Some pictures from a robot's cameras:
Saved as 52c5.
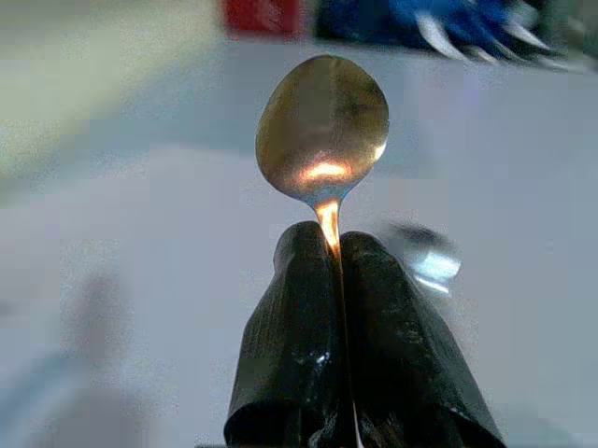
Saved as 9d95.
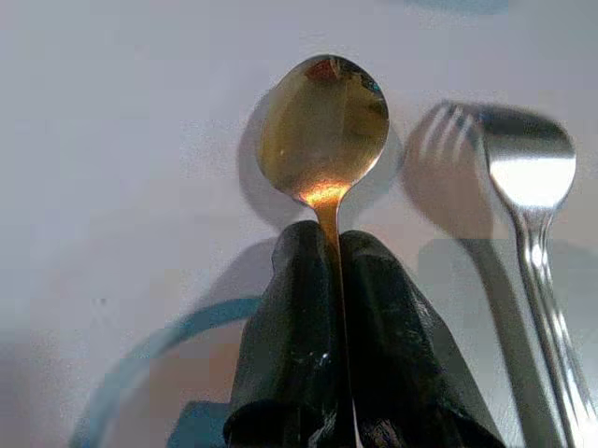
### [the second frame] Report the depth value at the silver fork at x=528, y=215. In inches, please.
~4.4 inches

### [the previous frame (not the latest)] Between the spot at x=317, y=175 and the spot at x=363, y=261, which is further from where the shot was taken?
the spot at x=317, y=175

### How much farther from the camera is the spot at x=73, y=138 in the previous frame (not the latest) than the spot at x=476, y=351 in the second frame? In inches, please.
9.6 inches

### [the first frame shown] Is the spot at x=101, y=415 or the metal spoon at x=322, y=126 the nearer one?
the metal spoon at x=322, y=126

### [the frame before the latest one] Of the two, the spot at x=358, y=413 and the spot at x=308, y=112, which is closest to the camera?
the spot at x=358, y=413

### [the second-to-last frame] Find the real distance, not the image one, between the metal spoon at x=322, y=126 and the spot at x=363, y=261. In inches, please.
~1.9 inches

